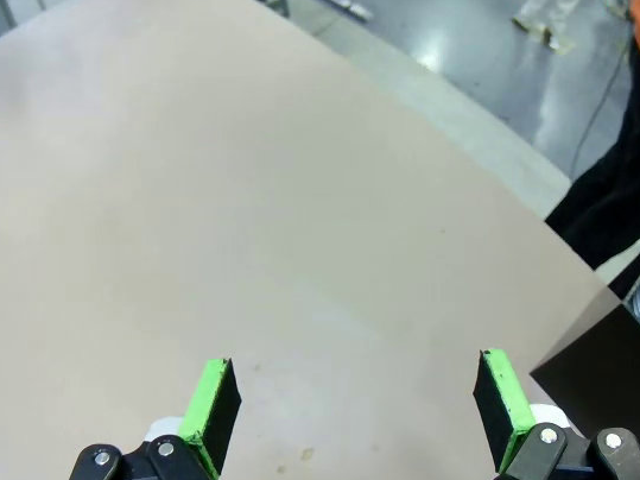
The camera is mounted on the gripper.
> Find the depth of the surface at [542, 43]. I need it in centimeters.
~222 cm
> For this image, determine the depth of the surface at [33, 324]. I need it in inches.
~14 in
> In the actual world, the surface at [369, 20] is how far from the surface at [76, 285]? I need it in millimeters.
~2331 mm
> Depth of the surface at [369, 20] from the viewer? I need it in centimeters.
~224 cm
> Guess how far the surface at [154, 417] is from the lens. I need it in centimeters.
~31 cm
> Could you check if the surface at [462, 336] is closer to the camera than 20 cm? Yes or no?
no
